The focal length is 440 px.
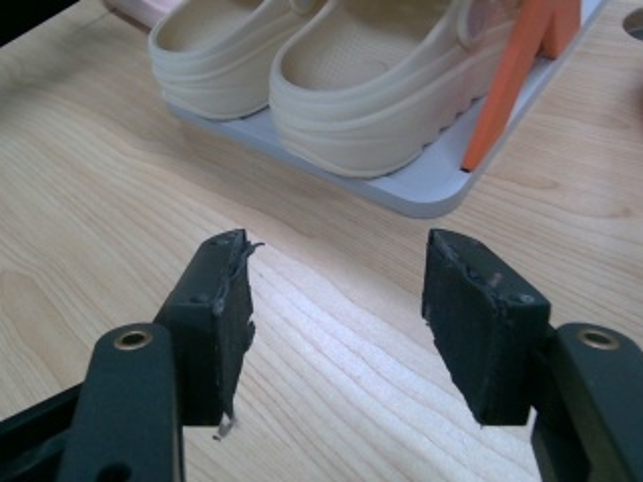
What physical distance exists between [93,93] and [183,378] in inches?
14.69

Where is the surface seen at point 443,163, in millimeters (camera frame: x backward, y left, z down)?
(-235, -64, -41)

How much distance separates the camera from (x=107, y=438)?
0.050m

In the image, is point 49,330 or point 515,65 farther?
point 49,330

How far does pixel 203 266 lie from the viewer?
0.281ft

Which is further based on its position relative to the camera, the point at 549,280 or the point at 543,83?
the point at 543,83

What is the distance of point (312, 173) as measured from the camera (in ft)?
0.858

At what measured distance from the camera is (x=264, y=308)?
0.702 feet

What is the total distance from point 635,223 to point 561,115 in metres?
0.082

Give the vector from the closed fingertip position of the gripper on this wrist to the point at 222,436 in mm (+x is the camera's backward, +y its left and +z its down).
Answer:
(-68, 46, 76)

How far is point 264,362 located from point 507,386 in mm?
137

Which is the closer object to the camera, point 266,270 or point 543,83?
point 266,270

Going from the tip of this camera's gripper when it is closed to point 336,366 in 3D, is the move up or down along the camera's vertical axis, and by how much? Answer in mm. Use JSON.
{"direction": "down", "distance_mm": 48}

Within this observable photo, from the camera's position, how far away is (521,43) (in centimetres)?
19.9

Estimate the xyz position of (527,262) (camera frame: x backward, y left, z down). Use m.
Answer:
(-0.205, -0.095, 0.010)

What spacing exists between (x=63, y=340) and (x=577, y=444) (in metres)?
0.235

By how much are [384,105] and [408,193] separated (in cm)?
4.7

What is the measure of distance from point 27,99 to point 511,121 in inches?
15.86

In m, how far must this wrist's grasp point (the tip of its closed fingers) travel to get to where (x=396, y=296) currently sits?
0.100

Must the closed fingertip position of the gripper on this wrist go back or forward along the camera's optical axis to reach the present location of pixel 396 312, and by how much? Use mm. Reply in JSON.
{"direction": "forward", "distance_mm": 88}

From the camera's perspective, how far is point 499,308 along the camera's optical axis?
0.074 metres

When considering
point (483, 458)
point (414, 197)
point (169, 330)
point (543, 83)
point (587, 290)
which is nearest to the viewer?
point (169, 330)

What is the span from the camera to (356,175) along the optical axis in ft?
0.752

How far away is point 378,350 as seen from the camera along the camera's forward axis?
0.192 m

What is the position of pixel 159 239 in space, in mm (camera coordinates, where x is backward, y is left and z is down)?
(-253, 95, -1)

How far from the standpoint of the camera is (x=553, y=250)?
0.678 feet

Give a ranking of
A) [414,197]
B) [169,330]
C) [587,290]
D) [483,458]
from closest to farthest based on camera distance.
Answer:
[169,330], [483,458], [587,290], [414,197]
